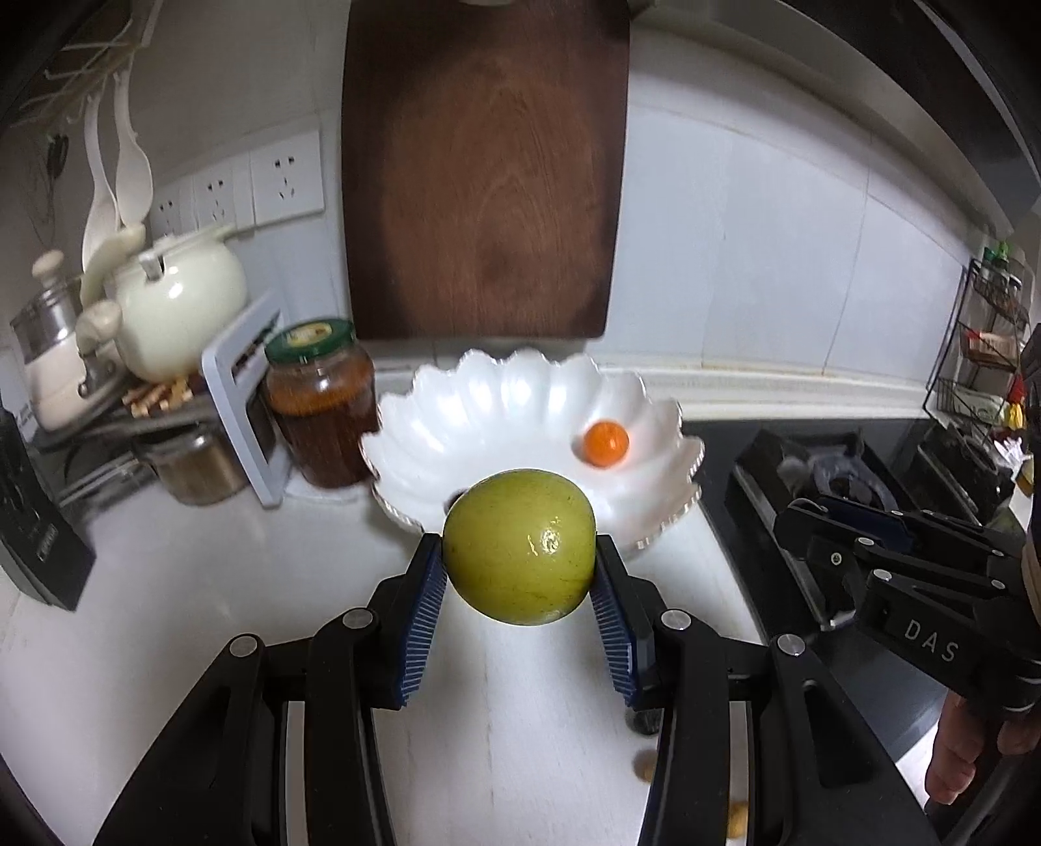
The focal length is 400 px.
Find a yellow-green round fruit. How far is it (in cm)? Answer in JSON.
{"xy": [518, 547], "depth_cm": 9.9}
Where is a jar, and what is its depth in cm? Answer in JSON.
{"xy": [319, 383], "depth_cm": 29.1}
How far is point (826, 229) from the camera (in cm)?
35.7
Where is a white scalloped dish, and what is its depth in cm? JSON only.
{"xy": [482, 418], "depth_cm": 42.0}
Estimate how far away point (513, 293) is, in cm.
38.0
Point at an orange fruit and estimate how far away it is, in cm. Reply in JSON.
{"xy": [605, 444], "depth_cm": 36.3}
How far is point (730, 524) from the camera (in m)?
0.327
